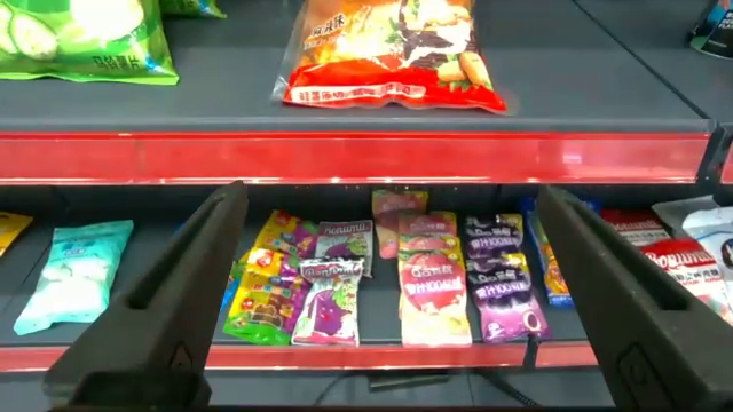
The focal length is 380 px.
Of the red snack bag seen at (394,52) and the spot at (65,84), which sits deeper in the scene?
The spot at (65,84)
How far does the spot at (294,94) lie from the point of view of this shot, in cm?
30.1 centimetres
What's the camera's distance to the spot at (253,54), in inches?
14.4 inches
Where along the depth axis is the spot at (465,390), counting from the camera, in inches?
36.2 inches
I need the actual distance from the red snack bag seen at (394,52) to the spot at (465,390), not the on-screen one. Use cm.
86.4 centimetres
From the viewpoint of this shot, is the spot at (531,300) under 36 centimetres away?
No
